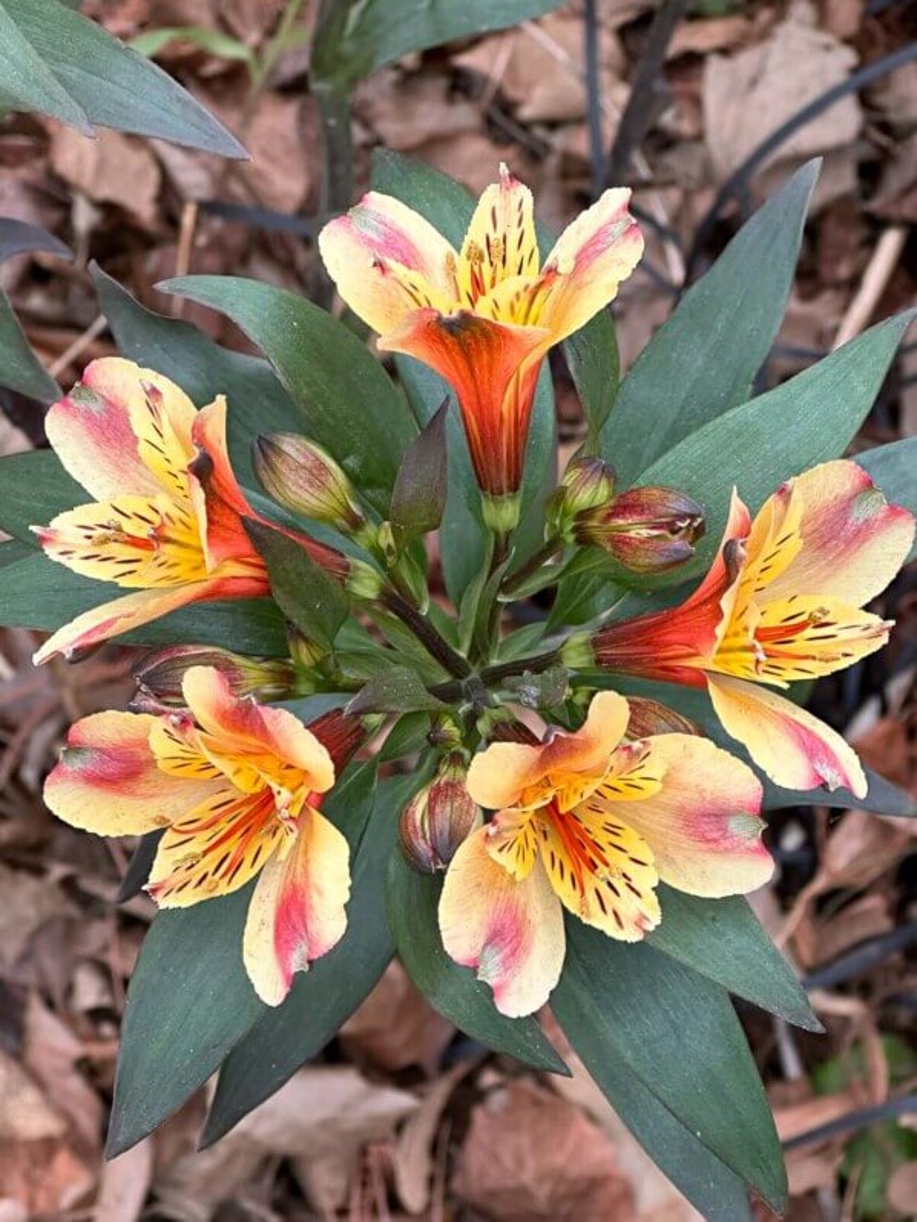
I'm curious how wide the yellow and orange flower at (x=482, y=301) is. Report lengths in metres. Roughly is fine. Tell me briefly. 0.05 metres or so.
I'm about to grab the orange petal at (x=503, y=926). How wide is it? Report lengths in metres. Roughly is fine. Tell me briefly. The orange petal at (x=503, y=926): about 0.02 metres.
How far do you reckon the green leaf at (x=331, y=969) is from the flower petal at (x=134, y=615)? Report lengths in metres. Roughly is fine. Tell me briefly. Just about 0.10 metres.
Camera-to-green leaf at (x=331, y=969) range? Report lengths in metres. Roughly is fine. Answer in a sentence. The camera is 0.37 metres from the green leaf at (x=331, y=969).
